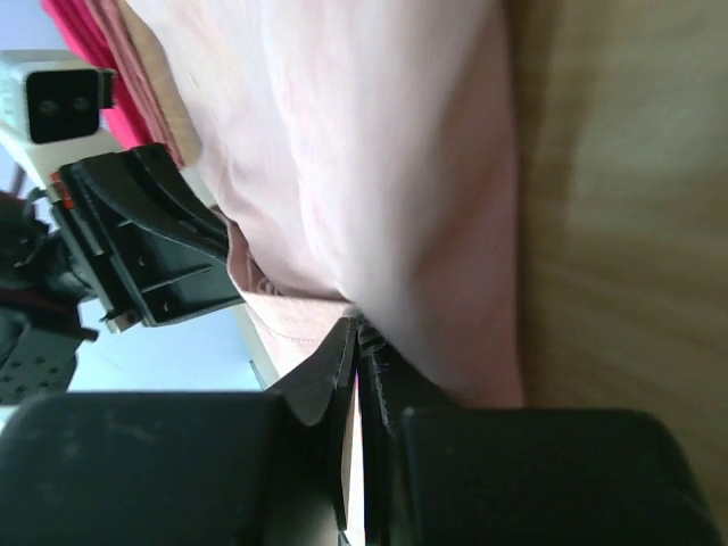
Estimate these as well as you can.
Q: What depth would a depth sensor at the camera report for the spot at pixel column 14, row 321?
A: 29.1 centimetres.
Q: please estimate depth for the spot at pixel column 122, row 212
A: 23.4 centimetres.
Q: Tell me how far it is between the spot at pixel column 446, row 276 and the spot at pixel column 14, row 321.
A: 31.9 centimetres.
